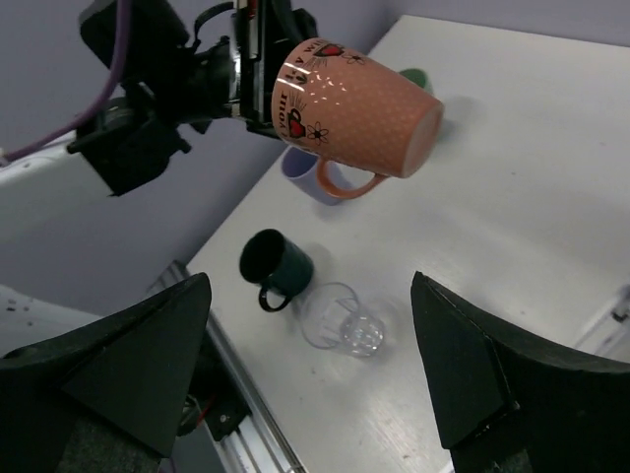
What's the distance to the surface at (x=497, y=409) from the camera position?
0.075 m
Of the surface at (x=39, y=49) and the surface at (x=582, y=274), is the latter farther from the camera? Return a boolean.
false
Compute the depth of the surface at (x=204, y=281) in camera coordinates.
0.143 m
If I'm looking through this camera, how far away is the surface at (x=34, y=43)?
0.546 m
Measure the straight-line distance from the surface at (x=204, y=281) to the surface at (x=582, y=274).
0.438 m
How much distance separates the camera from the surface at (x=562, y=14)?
0.548 m
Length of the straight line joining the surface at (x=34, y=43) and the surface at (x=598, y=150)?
0.775 m
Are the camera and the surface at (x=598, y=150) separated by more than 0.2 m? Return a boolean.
true
